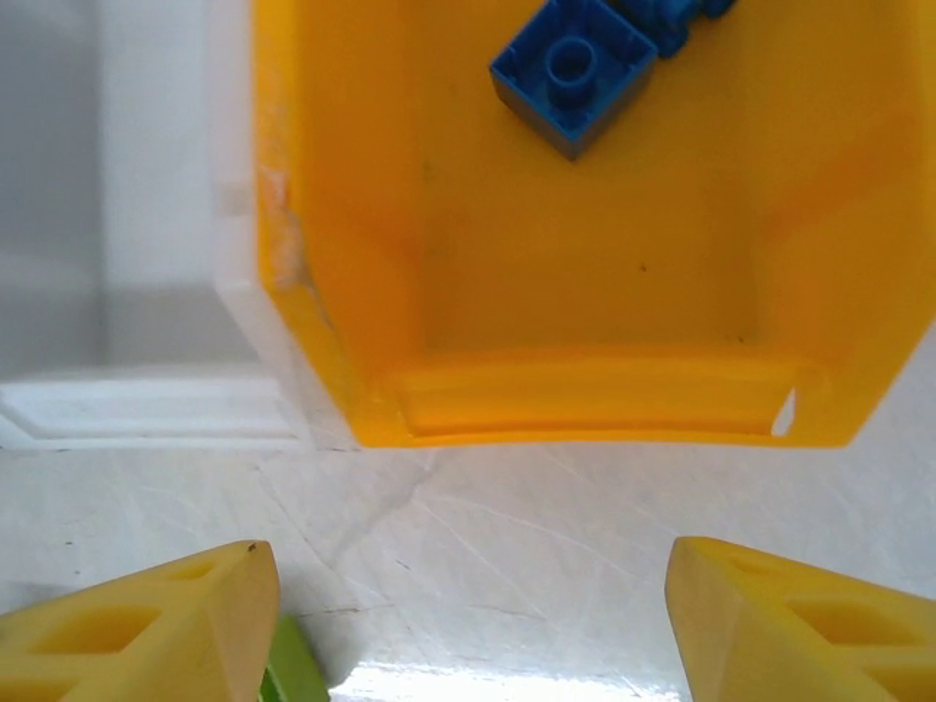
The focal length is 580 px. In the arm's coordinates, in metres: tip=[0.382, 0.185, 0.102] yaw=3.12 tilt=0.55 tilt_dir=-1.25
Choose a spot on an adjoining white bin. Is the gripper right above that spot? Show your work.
Adjoining white bin: at (144, 337)
Where the gripper would land: (525, 480)
Gap right in the image ≈ -0.134 m
Gap up in the image ≈ 0.047 m
Image right, in the arm's axes = (cos(yaw), sin(yaw)) = (cos(3.12), sin(3.12)) = (-1.000, 0.022)
Image up, in the arm's axes = (-sin(yaw), cos(yaw)) = (-0.022, -1.000)
Move = gap right × image right + gap up × image up = -0.134 × (-1.000, 0.022) + 0.047 × (-0.022, -1.000) = (0.133, -0.050) m
Goal = tip + move = (0.382, 0.185) + (0.133, -0.050) = (0.515, 0.135) m
Distance to move = √(0.133² + (-0.050)²) = 0.142 m
Lined up (within 0.02 m)? 0.142 ≥ 0.02, so no
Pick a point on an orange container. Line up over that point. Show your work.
Orange container: at (720, 278)
Where the gripper would land: (525, 480)
Gap right in the image ≈ 0.057 m
Gap up in the image ≈ 0.058 m
Image right, in the arm's axes = (cos(yaw), sin(yaw)) = (cos(3.12), sin(3.12)) = (-1.000, 0.022)
Image up, in the arm's axes = (-sin(yaw), cos(yaw)) = (-0.022, -1.000)
Move = gap right × image right + gap up × image up = 0.057 × (-1.000, 0.022) + 0.058 × (-0.022, -1.000) = (-0.058, -0.057) m
Goal = tip + move = (0.382, 0.185) + (-0.058, -0.057) = (0.324, 0.128) m
Distance to move = √((-0.058)² + (-0.057)²) = 0.081 m
Lined up to begin with (within 0.02 m)? 0.081 ≥ 0.02, so no
